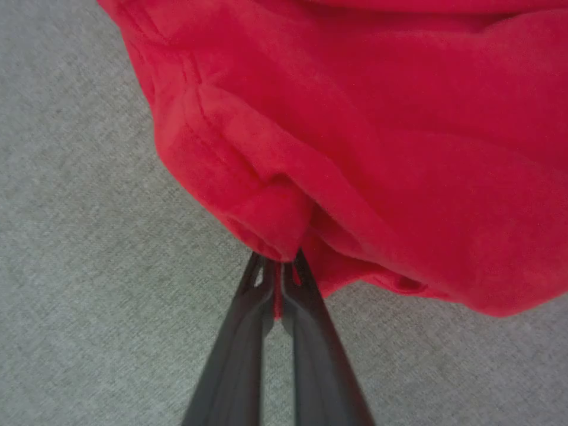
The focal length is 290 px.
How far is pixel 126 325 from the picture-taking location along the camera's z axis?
12.9cm

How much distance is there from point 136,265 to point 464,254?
13.3cm

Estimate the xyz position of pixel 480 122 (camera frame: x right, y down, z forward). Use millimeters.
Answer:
(77, -35, 109)

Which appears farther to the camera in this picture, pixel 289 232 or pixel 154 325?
pixel 154 325

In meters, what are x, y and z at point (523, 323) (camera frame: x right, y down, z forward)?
(0.099, 0.046, 0.116)

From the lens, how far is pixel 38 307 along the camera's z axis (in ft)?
0.44

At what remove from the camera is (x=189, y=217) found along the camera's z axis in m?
0.12

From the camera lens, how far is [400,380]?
0.394ft

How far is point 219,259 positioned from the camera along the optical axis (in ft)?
0.41

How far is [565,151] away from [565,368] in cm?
9.4

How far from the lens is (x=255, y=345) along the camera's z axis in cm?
6.5

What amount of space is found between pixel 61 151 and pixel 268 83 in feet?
0.34

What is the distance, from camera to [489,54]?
10.7 centimetres

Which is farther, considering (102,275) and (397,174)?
(102,275)

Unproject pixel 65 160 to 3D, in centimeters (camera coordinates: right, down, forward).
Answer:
(-10.0, -2.4, 13.2)

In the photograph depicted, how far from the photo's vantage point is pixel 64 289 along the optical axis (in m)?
0.13

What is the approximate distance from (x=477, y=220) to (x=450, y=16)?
0.276 ft

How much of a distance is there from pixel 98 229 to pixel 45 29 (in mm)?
102

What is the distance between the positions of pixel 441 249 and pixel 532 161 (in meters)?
0.05

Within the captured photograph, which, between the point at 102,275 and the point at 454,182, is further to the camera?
the point at 102,275

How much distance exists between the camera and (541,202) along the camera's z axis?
0.10m
